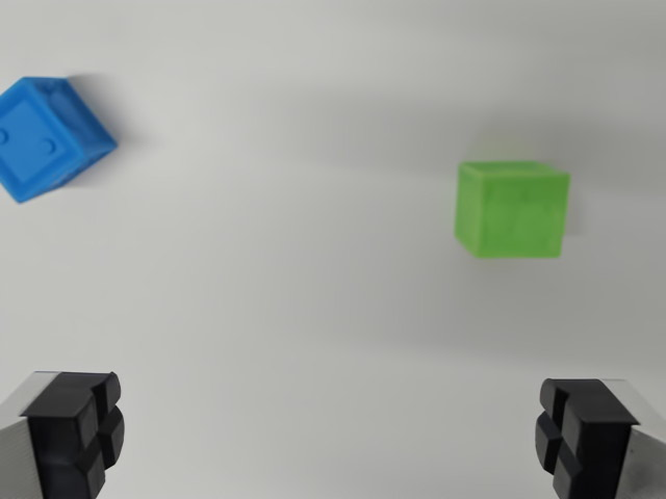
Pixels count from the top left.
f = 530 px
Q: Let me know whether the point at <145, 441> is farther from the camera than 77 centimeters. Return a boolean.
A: false
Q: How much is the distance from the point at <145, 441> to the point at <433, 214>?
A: 29 centimeters
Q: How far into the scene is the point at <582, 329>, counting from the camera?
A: 41 centimeters
